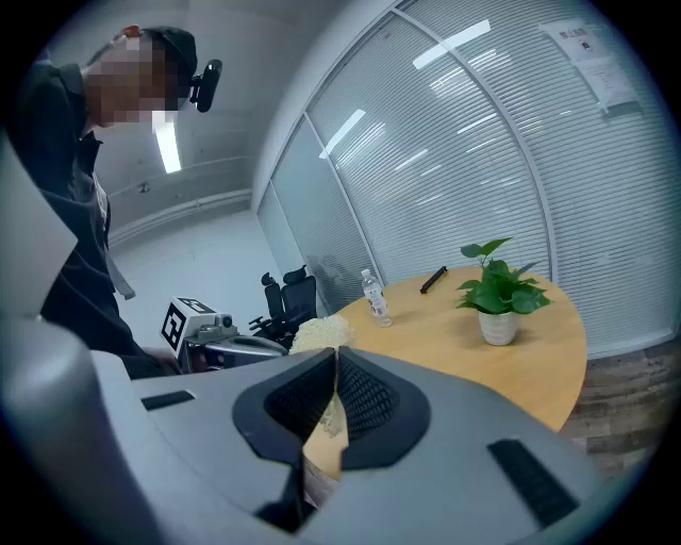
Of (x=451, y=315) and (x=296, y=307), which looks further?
(x=296, y=307)

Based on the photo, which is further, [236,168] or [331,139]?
[236,168]

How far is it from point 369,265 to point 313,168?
105.7 cm

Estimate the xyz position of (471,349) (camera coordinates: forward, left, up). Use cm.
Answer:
(29.1, -30.9, -19.0)

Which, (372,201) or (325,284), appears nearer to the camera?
(372,201)

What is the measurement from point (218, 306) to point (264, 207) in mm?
1862

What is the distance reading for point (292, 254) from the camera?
234.3 centimetres

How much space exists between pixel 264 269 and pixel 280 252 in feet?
1.69

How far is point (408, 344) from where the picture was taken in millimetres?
431

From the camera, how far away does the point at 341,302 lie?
186.7 cm

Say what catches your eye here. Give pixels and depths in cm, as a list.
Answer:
- fluffy yellow sponge (319,333): 13.2 cm

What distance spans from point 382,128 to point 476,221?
0.79 m

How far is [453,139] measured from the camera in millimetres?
574

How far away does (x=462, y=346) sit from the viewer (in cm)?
31.6

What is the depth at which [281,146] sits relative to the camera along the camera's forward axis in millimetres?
1543

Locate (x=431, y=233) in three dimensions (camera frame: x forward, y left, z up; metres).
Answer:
(0.861, -0.537, 0.206)

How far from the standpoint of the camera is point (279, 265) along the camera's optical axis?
2.89 metres

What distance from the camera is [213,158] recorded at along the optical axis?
178.6cm
